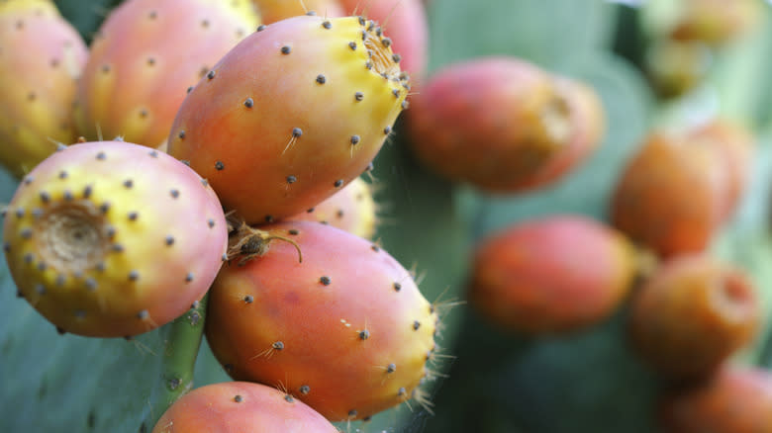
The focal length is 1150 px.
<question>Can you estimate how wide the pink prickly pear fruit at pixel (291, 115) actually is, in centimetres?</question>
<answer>5 centimetres.</answer>
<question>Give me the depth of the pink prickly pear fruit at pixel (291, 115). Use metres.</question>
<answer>0.33 metres.</answer>
